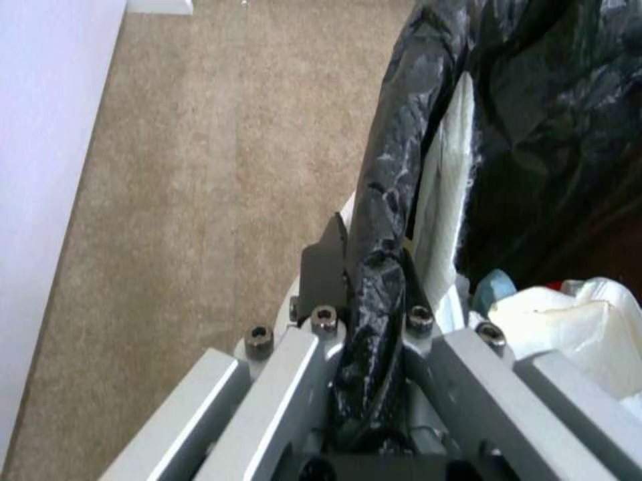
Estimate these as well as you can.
Query: If I'm looking through this camera, how far away is point 331,23?
[A] 0.452 m
[B] 0.803 m
Result: B
Query: Measure how far point 449,87 and point 56,21 are from each other.
[A] 0.571 m
[B] 0.342 m
Result: A
Query: From where this photo was taken, how far away is point 449,87?
[A] 0.066 m
[B] 0.479 m
[C] 0.128 m
[D] 0.247 m
Result: C
